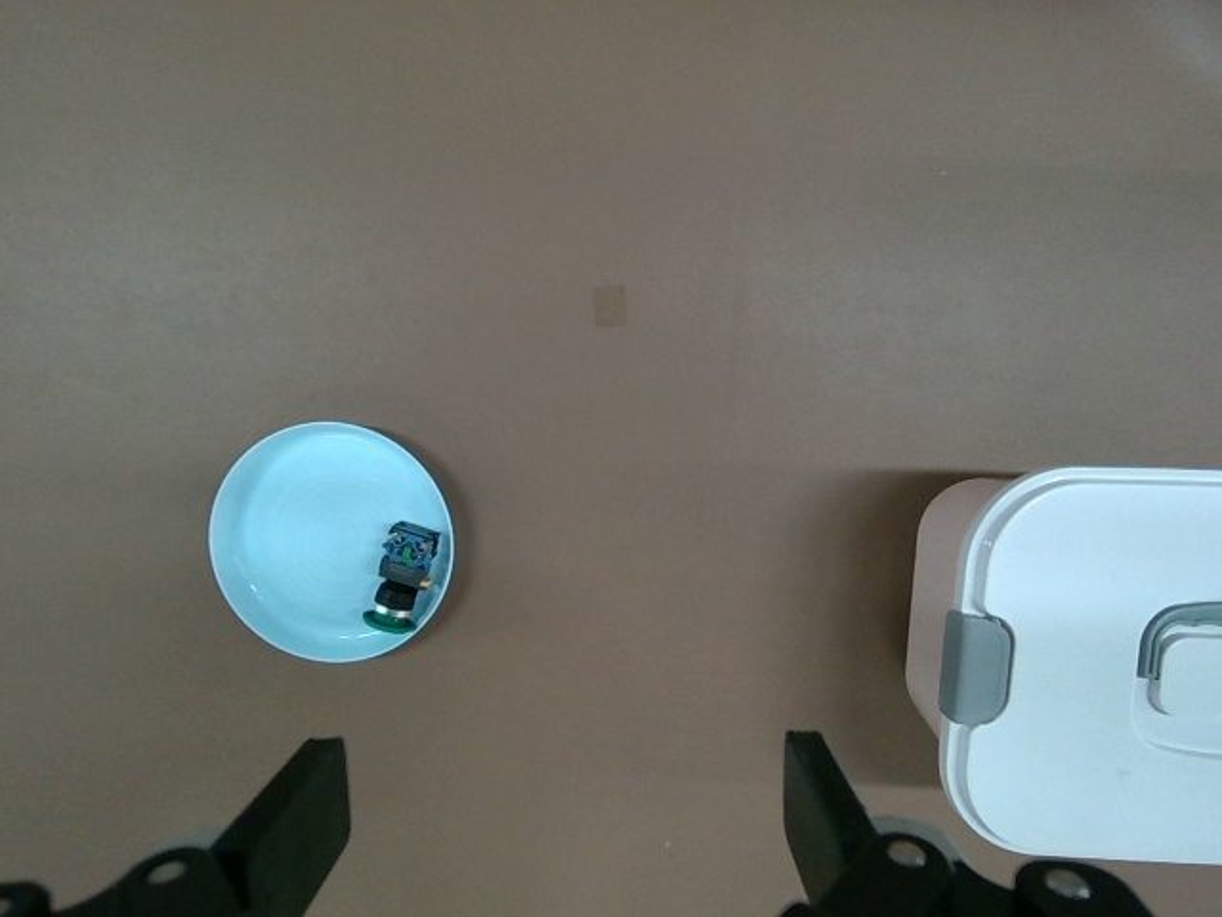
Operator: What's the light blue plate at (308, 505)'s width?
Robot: 18.4 cm
